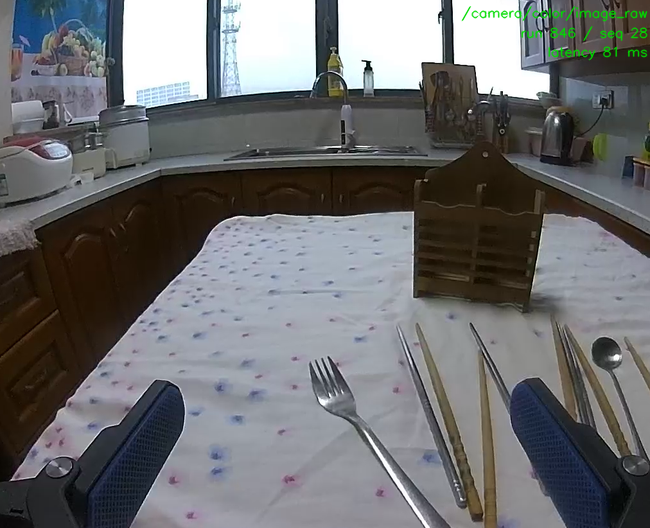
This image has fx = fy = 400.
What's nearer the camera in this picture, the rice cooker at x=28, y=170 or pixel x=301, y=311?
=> pixel x=301, y=311
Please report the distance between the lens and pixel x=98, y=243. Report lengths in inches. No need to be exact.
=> 48 inches
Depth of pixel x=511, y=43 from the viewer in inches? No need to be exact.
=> 68 inches
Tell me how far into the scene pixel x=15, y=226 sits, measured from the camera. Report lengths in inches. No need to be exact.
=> 32 inches
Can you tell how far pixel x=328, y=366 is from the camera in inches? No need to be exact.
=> 15 inches
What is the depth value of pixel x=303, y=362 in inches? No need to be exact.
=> 15 inches
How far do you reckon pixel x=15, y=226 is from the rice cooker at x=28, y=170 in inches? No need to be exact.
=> 17 inches
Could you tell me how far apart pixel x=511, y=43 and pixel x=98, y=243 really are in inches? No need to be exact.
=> 86 inches
